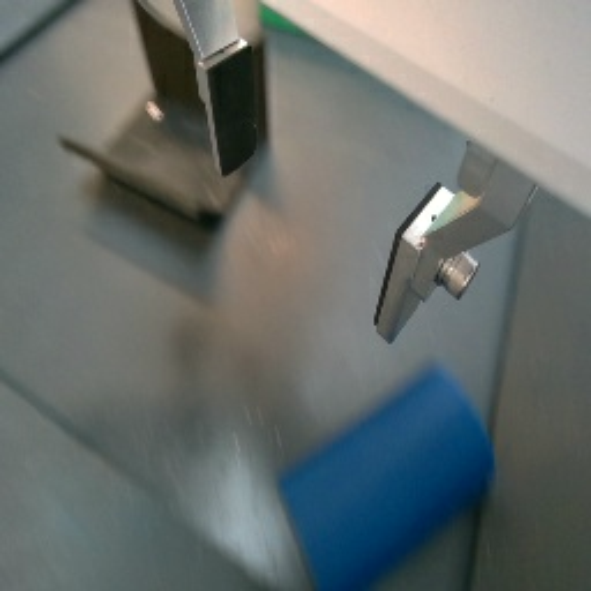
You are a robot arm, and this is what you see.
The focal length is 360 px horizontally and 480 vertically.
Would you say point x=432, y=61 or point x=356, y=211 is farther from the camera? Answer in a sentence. It would be point x=356, y=211.
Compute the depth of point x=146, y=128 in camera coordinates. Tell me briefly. Roughly 31.1 centimeters.
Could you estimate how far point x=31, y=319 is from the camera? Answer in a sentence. Point x=31, y=319 sits about 24.2 centimeters away.
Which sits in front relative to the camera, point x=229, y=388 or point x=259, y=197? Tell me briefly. Going with point x=229, y=388.
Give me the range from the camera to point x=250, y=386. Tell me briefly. 22.2 centimeters or so.
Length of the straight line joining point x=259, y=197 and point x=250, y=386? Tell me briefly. roughly 12.0 centimeters
